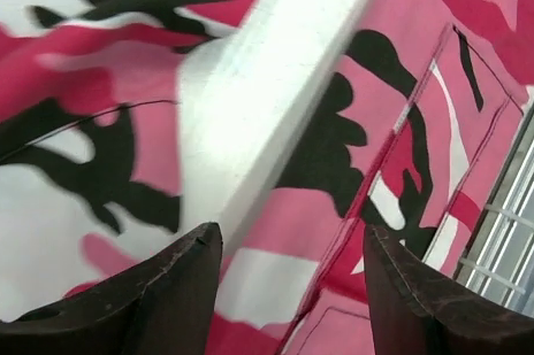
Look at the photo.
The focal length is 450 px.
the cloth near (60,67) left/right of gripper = left
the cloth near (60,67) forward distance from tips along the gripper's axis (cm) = 4.7
